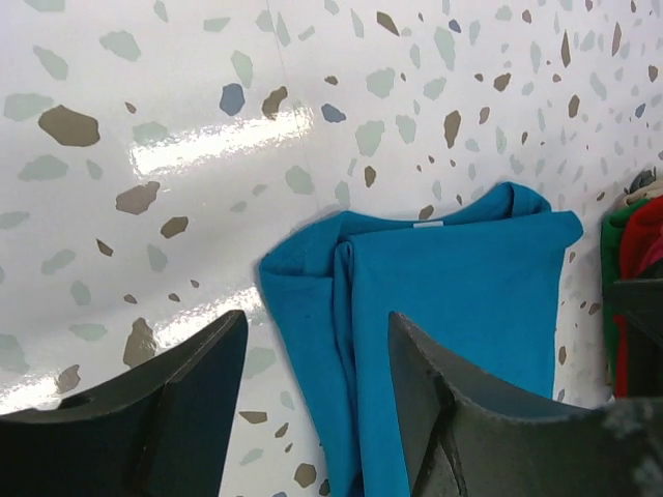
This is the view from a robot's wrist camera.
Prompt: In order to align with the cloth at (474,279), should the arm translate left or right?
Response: Right.

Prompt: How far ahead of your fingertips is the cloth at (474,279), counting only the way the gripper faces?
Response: About 8.6 cm.

